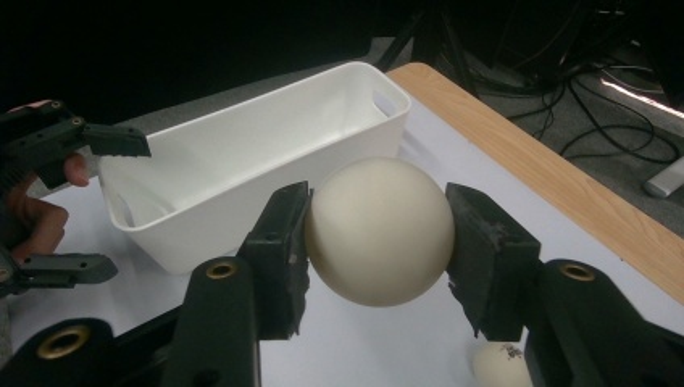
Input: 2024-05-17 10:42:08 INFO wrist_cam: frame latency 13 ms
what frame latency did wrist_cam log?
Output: The wrist_cam logged a frame latency of 13 ms.
Input: Would point [634, 141] be farther from the viewpoint than the long white bin at [244, 153]? True or false?
Output: true
Input: Give me the difference in range between point [473, 55] and point [145, 133], the first being farther. (Unit: m) A rough figure will do.
Output: Roughly 0.2 metres farther from the camera.
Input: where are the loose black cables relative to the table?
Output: The black cables are on the floor next to the table.
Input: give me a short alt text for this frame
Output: Robot gripper at work over a table
Input: please estimate depth for point [471, 353]
(Unit: m) A rough figure will do.
Output: I'd estimate 0.3 metres.
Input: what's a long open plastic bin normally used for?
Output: Storing and organizing small items
Input: Which of point [662, 181] or point [641, 247] is the shorter distance from the camera?
Output: The nearer one is point [641, 247].
